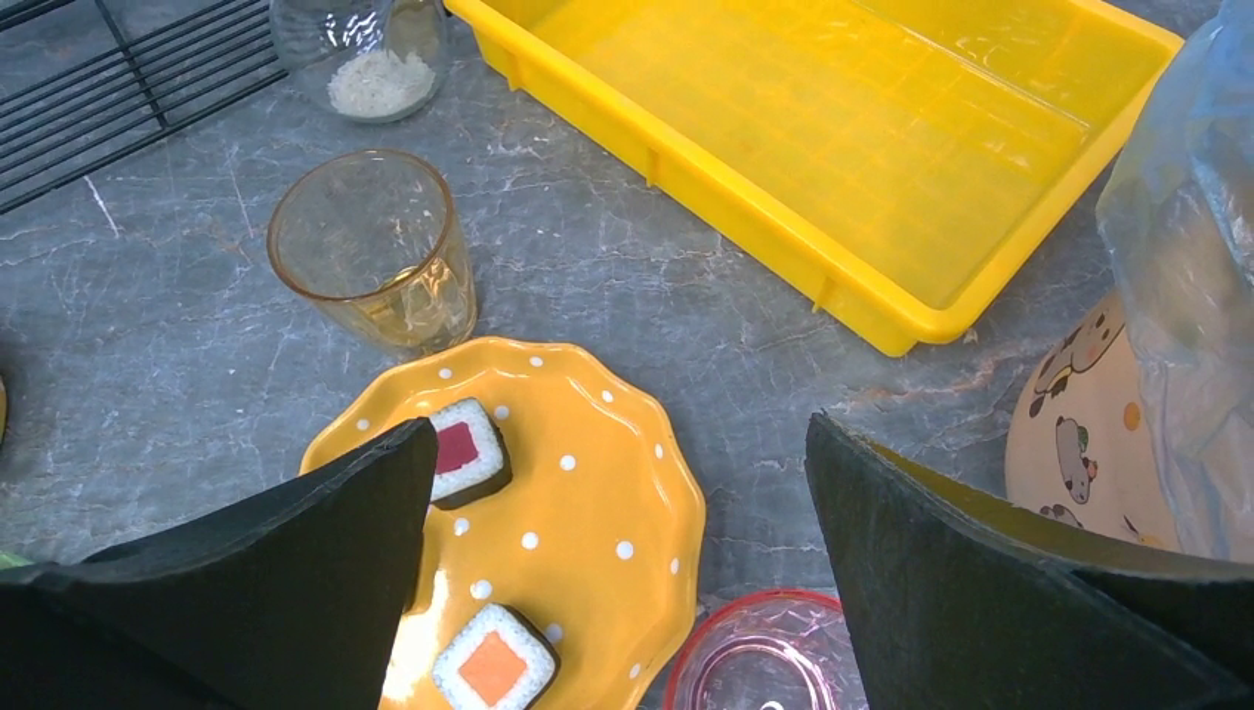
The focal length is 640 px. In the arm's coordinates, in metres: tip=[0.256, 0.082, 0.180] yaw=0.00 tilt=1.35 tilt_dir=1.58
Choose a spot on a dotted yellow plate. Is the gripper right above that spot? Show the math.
Dotted yellow plate: pixel (573, 548)
Where the gripper would land: (639, 550)
Error right in the image ≈ -0.031 m
Error up in the image ≈ 0.001 m
Image right, in the arm's axes = (cos(yaw), sin(yaw)) = (cos(0.00), sin(0.00)) = (1.000, 0.000)
Image up, in the arm's axes = (-sin(yaw), cos(yaw)) = (0.000, 1.000)
Move = error right × image right + error up × image up = -0.031 × (1.000, 0.000) + 0.001 × (0.000, 1.000) = (-0.031, 0.001) m
New position = tip + move = (0.256, 0.082) + (-0.031, 0.001) = (0.225, 0.083) m
Length of the move = √((-0.031)² + 0.001²) = 0.031 m
Lined up (within 0.02 m)? 0.031 ≥ 0.02, so no
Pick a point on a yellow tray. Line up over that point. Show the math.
Yellow tray: pixel (882, 133)
Where the gripper would land: (639, 550)
Error right in the image ≈ 0.158 m
Error up in the image ≈ 0.254 m
Image right, in the arm's axes = (cos(yaw), sin(yaw)) = (cos(0.00), sin(0.00)) = (1.000, 0.000)
Image up, in the arm's axes = (-sin(yaw), cos(yaw)) = (0.000, 1.000)
Move = error right × image right + error up × image up = 0.158 × (1.000, 0.000) + 0.254 × (0.000, 1.000) = (0.158, 0.254) m
New position = tip + move = (0.256, 0.082) + (0.158, 0.254) = (0.414, 0.336) m
Length of the move = √(0.158² + 0.254²) = 0.299 m
Lined up before moving (within 0.02 m)? 0.299 ≥ 0.02, so no
